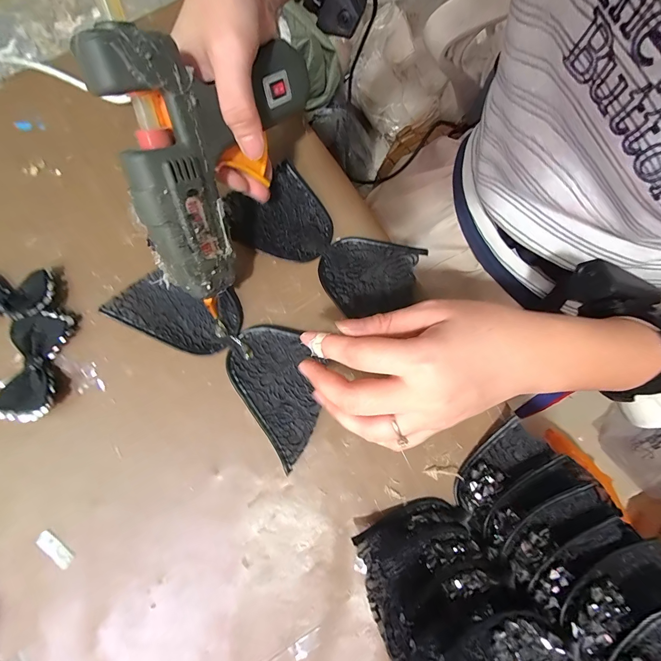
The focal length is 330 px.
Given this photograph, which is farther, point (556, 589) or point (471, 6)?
point (471, 6)

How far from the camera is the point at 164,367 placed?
292 mm

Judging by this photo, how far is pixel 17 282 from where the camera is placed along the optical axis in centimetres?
30.7

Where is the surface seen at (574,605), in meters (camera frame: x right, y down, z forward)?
(0.160, 0.180, 0.214)

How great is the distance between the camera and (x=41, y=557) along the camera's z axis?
264mm

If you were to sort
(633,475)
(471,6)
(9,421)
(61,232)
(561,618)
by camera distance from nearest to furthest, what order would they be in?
(561,618), (9,421), (61,232), (471,6), (633,475)

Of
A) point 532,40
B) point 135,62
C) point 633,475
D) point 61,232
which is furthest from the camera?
point 633,475

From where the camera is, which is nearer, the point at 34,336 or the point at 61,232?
the point at 34,336

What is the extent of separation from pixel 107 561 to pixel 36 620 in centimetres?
6.7

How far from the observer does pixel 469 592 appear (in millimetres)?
225

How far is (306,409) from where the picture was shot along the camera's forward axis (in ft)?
0.908

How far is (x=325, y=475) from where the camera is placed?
277 millimetres

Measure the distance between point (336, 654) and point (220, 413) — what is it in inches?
8.14

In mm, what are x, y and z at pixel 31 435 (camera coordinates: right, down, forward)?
(-254, 90, 278)

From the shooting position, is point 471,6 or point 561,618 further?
point 471,6

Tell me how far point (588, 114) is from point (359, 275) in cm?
19.9

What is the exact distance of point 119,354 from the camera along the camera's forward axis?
0.974 feet

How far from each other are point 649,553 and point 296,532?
0.247 metres

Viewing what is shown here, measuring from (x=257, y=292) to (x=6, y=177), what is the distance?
0.285 meters

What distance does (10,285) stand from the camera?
307mm

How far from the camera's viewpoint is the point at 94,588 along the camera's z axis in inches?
10.32

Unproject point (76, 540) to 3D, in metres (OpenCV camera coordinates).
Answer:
(-0.207, 0.171, 0.267)

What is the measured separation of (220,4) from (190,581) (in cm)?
40.5
